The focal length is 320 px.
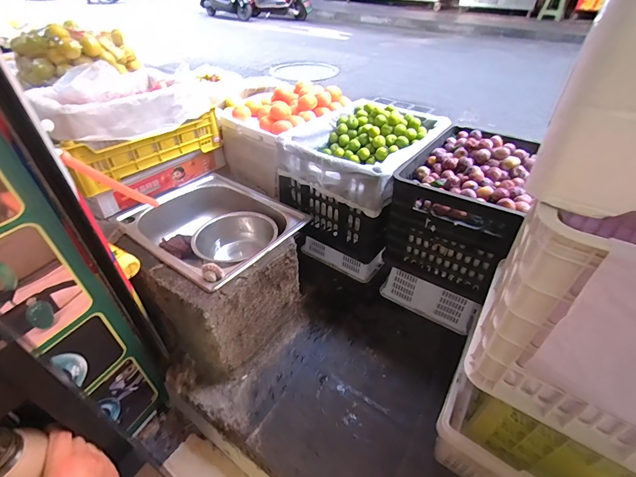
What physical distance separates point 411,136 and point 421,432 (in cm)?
86.9

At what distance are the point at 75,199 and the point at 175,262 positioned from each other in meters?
0.263

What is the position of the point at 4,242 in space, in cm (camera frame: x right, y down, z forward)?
(-45.8, 0.6, 47.0)

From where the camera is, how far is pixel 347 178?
0.851 metres

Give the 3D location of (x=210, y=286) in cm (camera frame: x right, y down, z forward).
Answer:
(-23.4, 10.5, 70.1)

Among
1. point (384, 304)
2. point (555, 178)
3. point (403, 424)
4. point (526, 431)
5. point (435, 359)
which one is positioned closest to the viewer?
point (555, 178)

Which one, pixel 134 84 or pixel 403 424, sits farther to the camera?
pixel 134 84

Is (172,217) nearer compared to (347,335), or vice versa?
(347,335)

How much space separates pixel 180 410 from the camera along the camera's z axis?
0.908m

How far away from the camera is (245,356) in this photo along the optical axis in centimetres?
83.7

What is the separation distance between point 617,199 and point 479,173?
0.564 m

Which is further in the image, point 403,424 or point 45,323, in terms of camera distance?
point 403,424

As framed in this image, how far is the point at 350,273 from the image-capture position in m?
1.151

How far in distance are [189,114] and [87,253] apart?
605 mm

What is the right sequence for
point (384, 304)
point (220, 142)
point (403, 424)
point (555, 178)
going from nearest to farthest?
point (555, 178)
point (403, 424)
point (384, 304)
point (220, 142)

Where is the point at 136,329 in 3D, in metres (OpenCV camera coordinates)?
(-0.422, 0.213, 0.750)

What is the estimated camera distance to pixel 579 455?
50.0cm

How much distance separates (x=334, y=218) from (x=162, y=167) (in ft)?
1.895

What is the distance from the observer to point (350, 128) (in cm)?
116.2

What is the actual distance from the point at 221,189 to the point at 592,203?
979mm

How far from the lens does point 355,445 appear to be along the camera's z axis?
0.745 m

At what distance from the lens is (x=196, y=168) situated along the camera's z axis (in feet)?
3.840

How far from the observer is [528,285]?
369 millimetres
